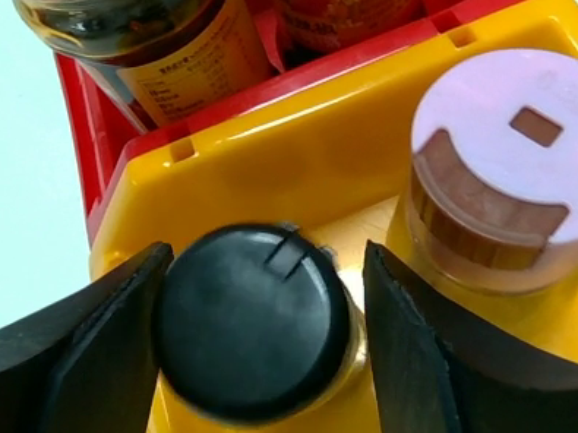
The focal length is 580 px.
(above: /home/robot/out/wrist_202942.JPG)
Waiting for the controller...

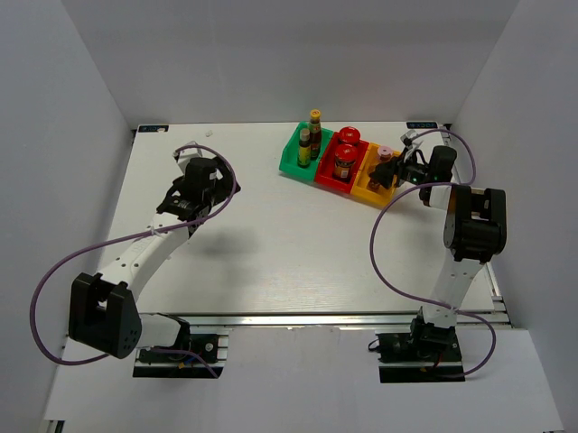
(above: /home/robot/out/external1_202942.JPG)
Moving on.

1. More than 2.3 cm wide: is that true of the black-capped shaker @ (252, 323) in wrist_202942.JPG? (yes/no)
yes
